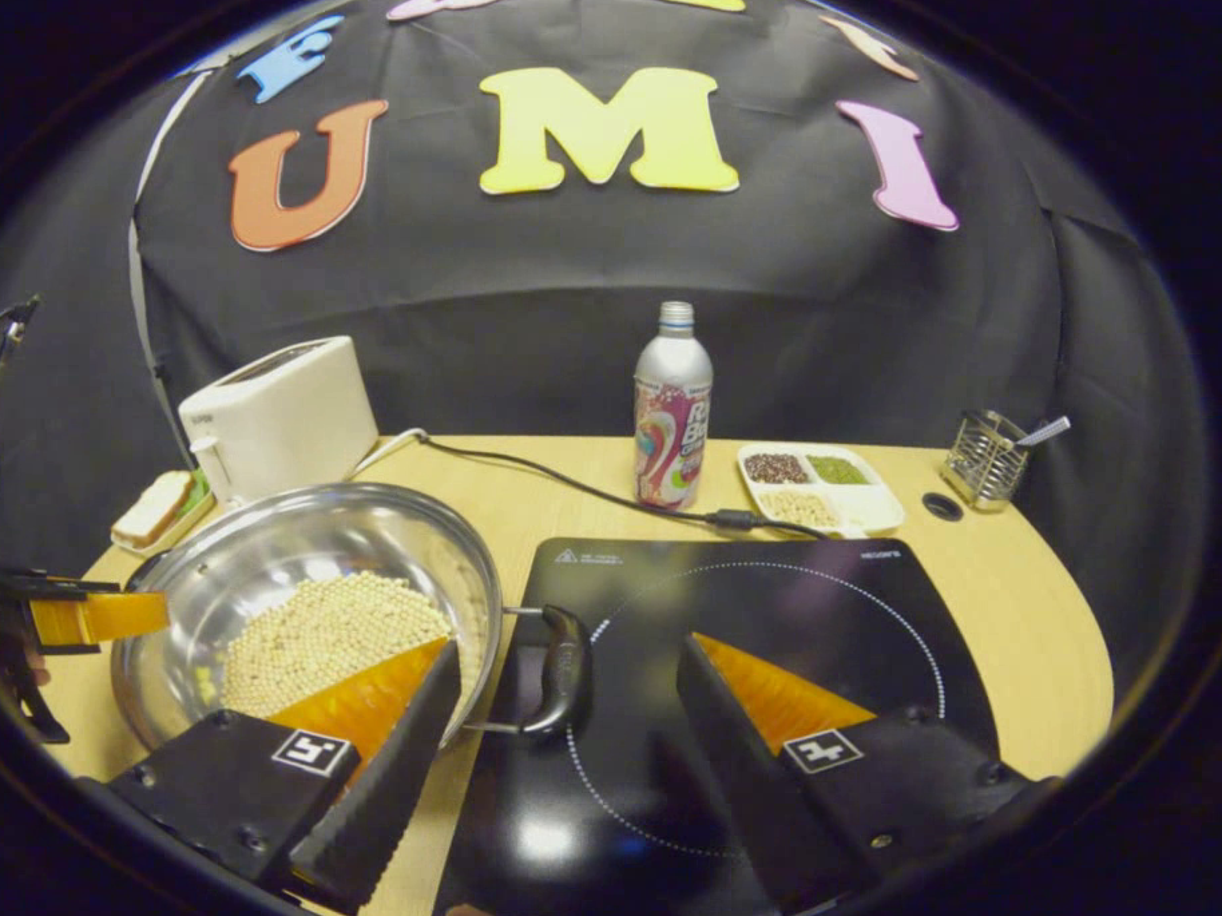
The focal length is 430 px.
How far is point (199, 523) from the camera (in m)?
0.397
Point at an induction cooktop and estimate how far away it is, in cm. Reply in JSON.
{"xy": [782, 603], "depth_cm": 22.7}
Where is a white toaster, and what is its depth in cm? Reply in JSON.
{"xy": [277, 420], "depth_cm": 33.9}
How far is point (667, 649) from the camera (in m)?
0.210
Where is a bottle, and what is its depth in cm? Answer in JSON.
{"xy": [675, 369], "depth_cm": 32.7}
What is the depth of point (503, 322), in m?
0.573
